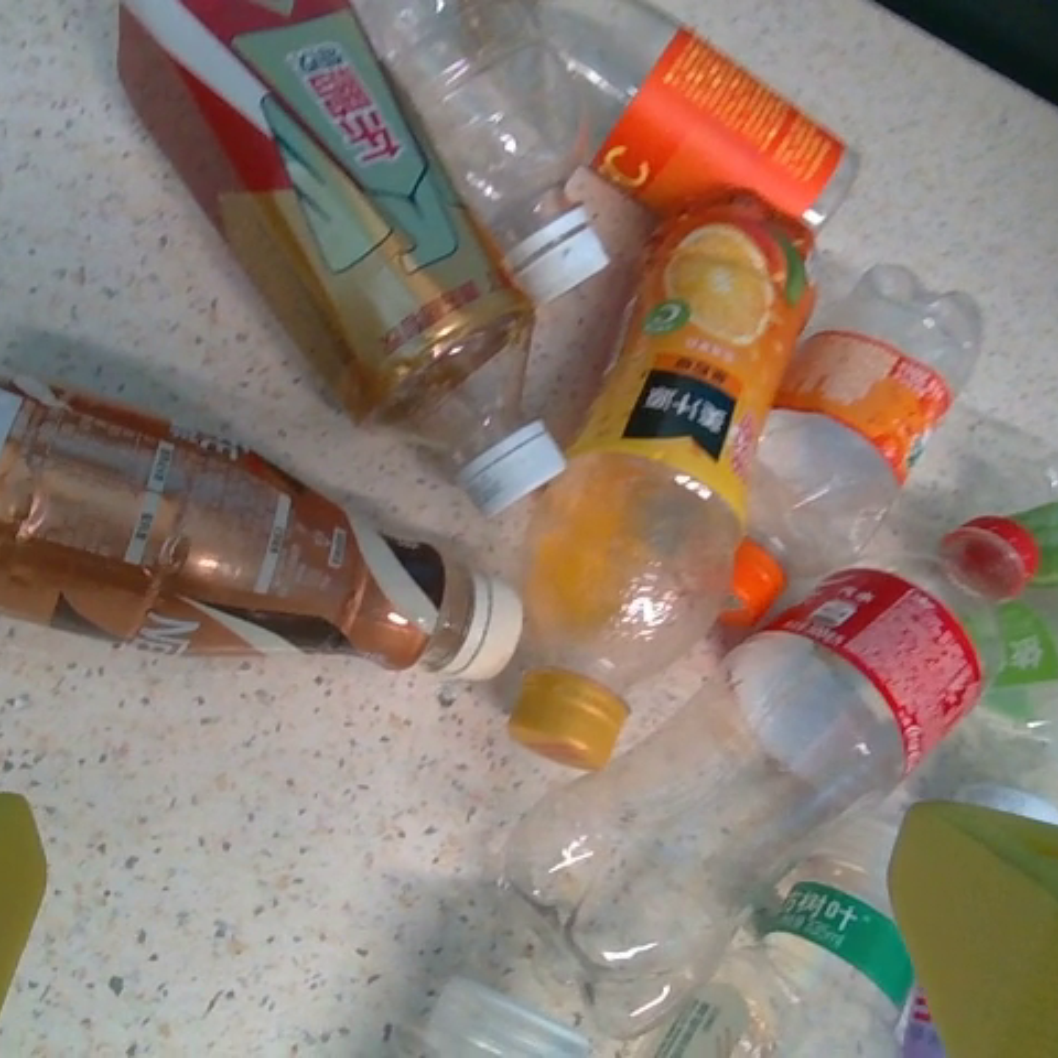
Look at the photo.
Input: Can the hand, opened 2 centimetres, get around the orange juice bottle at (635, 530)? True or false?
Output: False.
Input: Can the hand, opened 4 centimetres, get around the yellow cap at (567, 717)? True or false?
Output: True.
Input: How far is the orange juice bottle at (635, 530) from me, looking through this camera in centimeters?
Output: 24.3 centimetres.
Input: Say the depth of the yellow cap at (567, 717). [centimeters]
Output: 23.1 centimetres.
